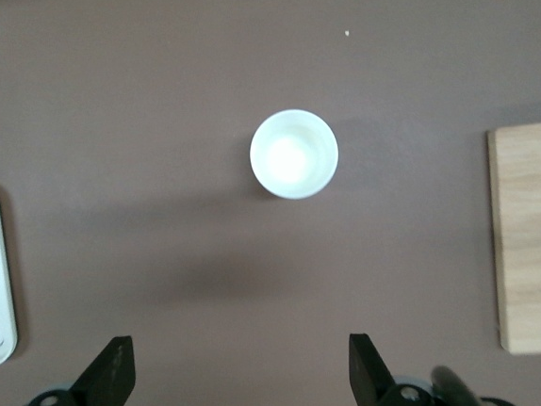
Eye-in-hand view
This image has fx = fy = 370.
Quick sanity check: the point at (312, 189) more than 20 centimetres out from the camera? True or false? true
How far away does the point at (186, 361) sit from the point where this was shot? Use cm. It's roughly 41.7 centimetres from the lens.
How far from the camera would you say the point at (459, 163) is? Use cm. Maybe 38.6 centimetres.
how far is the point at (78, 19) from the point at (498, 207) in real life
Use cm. I get 49.5 centimetres.
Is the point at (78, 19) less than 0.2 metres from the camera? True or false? false
